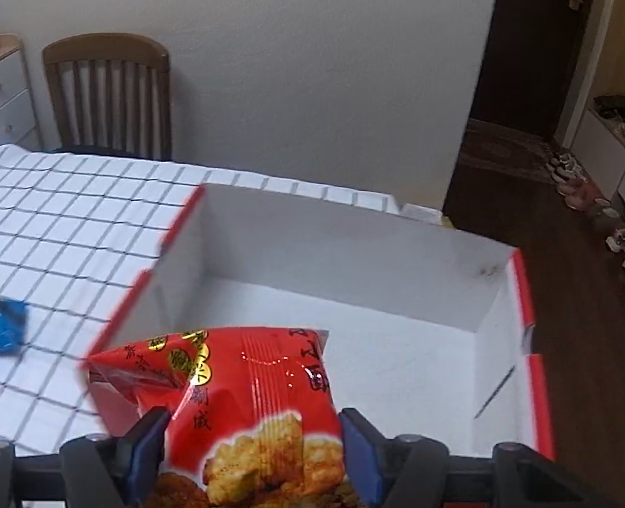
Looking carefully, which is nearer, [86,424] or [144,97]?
[86,424]

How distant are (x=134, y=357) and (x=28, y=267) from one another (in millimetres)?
380

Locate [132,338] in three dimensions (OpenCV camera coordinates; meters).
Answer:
(-0.118, 0.055, 0.288)

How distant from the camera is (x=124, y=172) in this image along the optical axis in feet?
1.905

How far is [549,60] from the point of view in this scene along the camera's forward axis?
242.5 cm

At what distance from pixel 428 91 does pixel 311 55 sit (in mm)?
315

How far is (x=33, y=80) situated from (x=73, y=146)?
0.841 feet

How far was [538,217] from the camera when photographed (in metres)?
2.071

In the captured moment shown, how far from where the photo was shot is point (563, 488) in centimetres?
7.1

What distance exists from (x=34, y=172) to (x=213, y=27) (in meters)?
0.708

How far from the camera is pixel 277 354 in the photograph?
0.476 feet

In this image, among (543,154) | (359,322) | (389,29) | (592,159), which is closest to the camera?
(359,322)

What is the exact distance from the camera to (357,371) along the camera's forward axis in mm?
382

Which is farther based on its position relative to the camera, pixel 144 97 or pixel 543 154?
pixel 543 154

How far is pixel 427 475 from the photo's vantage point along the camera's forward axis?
0.254 ft

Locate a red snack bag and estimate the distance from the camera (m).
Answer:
(241,402), 0.129 m

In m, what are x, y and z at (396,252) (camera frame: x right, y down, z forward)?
(0.072, -0.002, 0.392)

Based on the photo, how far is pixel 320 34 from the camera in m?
1.083
